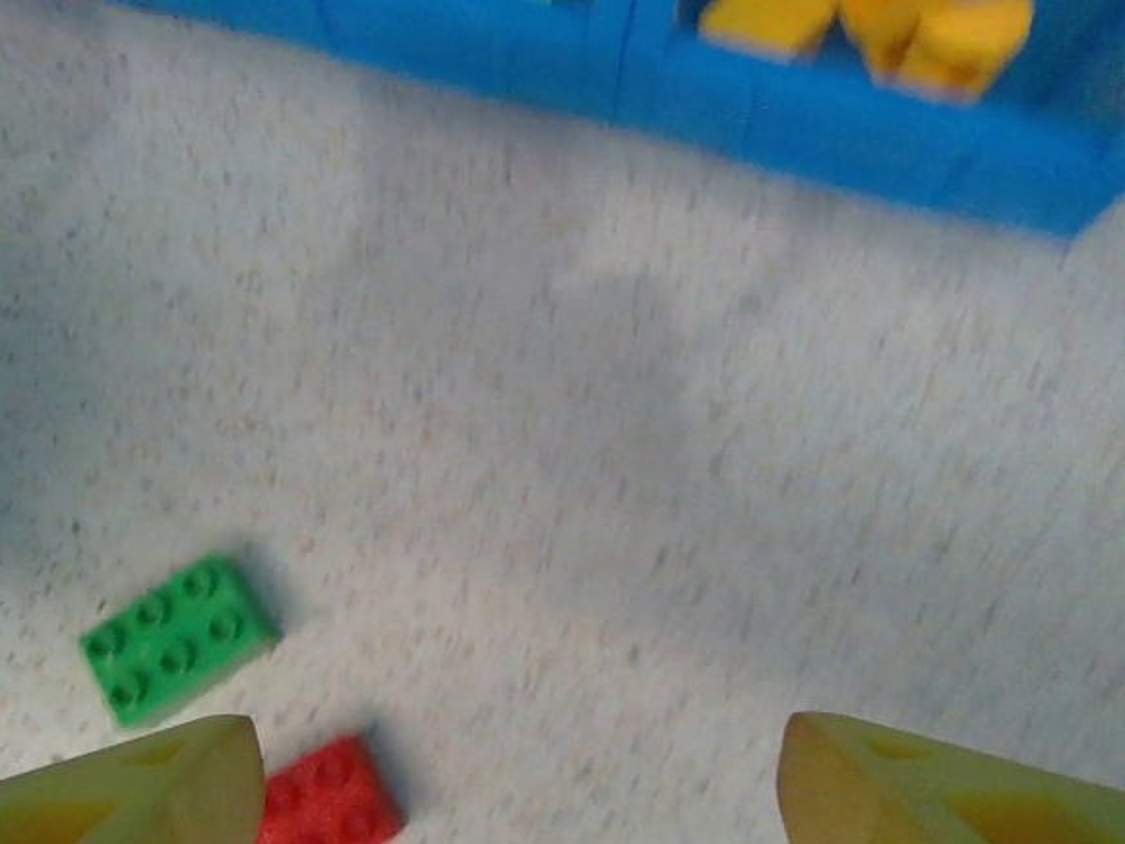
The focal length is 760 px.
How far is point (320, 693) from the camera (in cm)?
23.4
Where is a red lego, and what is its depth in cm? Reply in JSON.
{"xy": [316, 819], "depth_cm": 20.6}
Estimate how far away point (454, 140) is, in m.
0.293
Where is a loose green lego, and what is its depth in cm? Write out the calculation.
Location: (179, 635)
Opposite edges: (147, 593), (207, 686)
Size in the image = √((207 - 147)² + (686 - 593)²) = 111 px
Physical size ≈ 3.3 cm
Depth = focal length · physical size / size in the image = 760 · 3.3 / 111 = 22.6 cm
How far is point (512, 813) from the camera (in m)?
0.221
